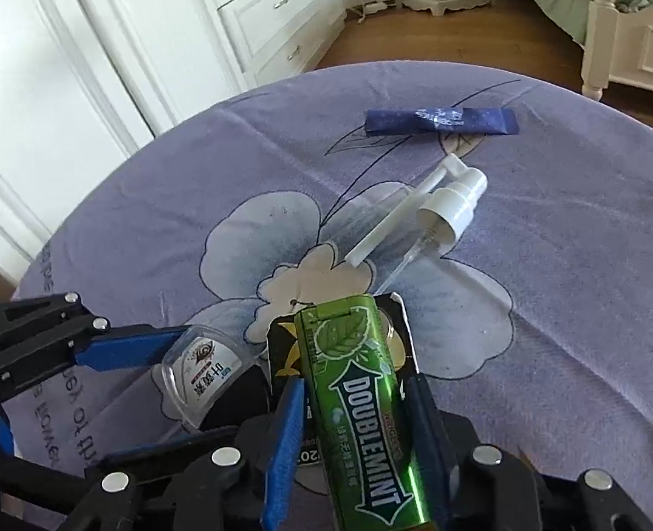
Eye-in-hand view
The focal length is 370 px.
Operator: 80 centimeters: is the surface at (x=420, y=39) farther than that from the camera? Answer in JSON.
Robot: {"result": true}
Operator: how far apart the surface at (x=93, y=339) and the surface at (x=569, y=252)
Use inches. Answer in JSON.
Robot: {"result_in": 8.3}
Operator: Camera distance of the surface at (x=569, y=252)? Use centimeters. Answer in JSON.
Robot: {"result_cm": 14.3}
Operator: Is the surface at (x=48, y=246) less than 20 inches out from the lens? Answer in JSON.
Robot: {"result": true}
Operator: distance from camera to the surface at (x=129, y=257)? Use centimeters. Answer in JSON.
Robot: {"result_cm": 22.0}
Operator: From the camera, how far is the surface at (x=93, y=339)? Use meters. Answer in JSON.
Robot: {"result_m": 0.132}
